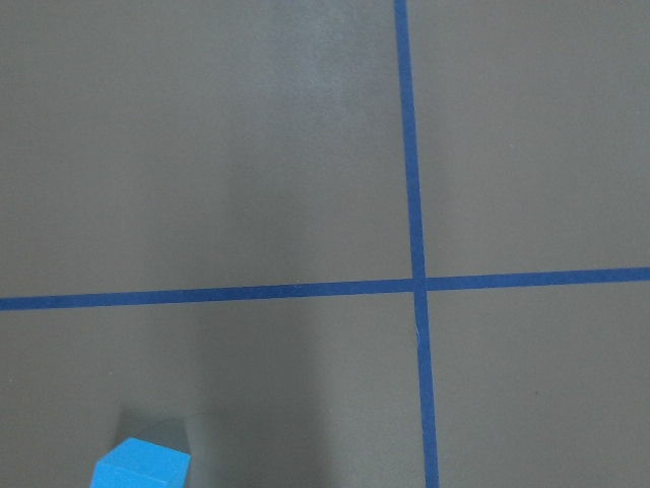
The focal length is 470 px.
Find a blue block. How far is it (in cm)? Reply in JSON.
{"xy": [138, 463], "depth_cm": 32.2}
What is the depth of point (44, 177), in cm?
37.9
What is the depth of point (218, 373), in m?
0.362
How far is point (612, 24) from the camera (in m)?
0.367
